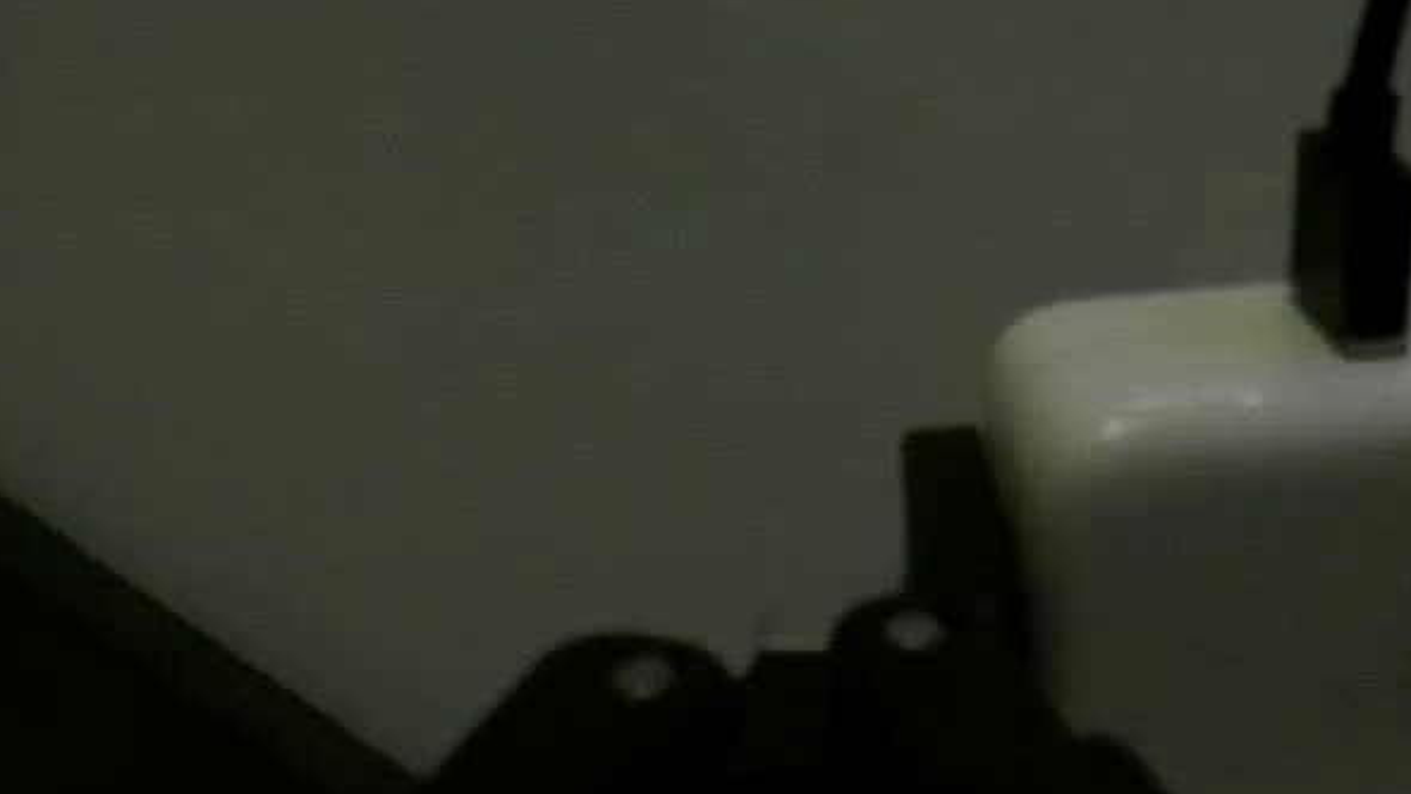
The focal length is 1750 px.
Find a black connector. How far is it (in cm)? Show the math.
Location: (1357, 185)
Endpoints: (1347, 347), (1364, 92)
Span in pixels = √((1364 - 1347)² + (347 - 92)²) = 256 px
True span ≈ 2.2 cm
Depth = focal length × true span / span in pixels = 1750 × 2.2 / 256 = 15.0 cm
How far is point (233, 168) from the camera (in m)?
0.250
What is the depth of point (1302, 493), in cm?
14.7
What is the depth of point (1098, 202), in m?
0.209
